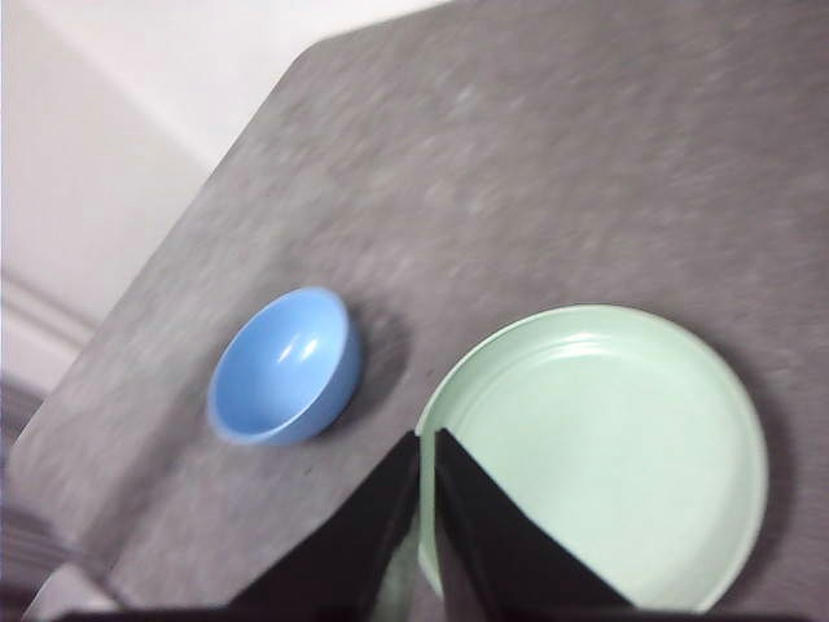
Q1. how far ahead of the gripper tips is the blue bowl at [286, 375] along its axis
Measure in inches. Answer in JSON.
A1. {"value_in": 13.8}

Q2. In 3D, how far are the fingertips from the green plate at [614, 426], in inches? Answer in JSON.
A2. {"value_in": 9.9}

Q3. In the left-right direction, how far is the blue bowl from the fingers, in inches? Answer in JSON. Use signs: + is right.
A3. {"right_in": -4.7}

